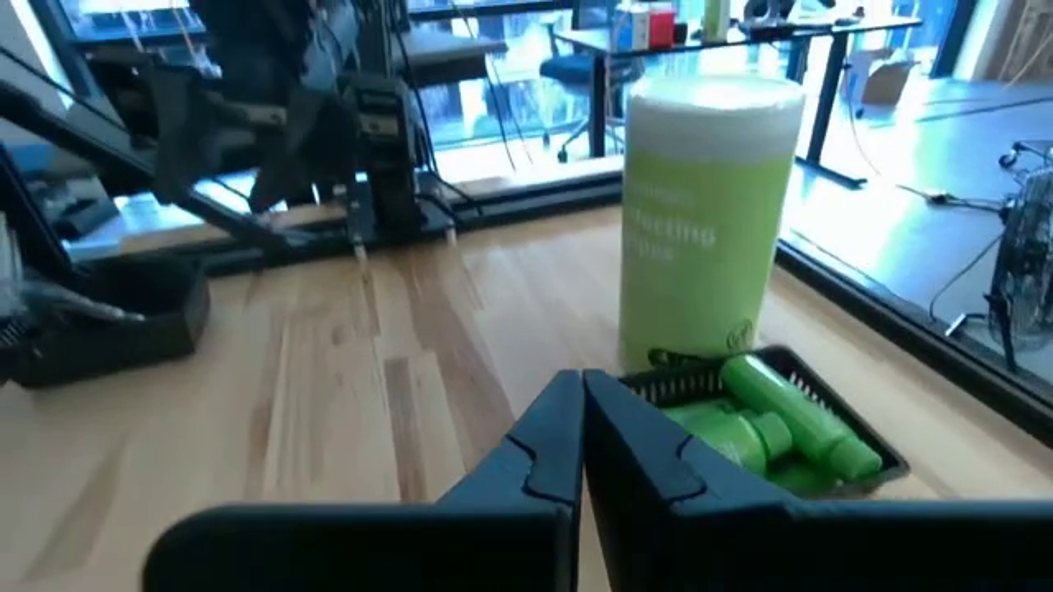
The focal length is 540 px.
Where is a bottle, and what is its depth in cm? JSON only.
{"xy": [828, 443], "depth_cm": 27.9}
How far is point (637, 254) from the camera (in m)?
0.349
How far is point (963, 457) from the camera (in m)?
0.341
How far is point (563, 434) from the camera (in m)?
0.075
